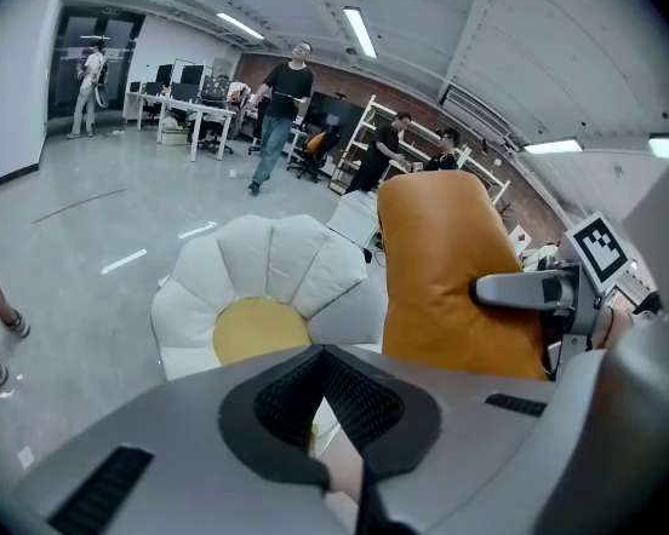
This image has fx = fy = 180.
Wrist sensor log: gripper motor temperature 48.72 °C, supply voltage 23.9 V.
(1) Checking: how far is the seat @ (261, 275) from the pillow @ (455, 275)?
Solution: 2.4 ft
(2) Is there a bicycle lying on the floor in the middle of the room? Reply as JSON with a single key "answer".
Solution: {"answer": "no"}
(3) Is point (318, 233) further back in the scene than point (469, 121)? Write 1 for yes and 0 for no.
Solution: 0
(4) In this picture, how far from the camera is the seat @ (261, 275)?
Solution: 2.4 ft
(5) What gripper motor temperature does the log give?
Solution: 48.72 °C
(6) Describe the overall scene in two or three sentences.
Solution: This is a wide, fisheye view of an open office or workshop with a shiny grey floor, desks with monitors and several people standing around. In the foreground are a gripper's jaws, with a white petal-shaped cushioned item with a yellow centre and an orange-brown padded object just beyond them. A brick wall and white shelving are visible towards the back.
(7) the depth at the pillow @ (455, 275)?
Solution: 0.5 ft
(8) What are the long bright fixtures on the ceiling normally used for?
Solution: Lighting the room
